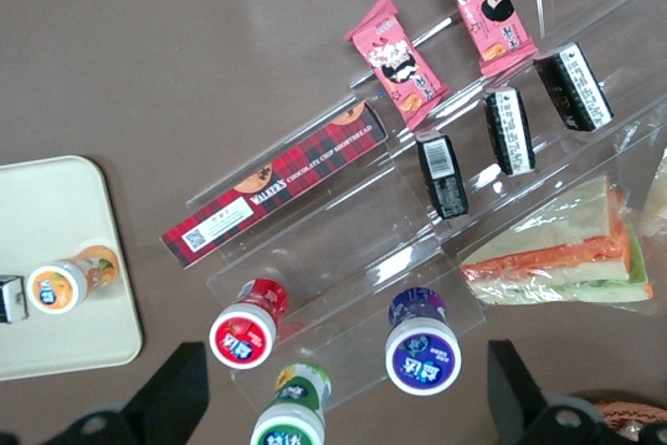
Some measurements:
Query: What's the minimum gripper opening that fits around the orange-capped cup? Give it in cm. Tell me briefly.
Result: Roughly 5.0 cm.
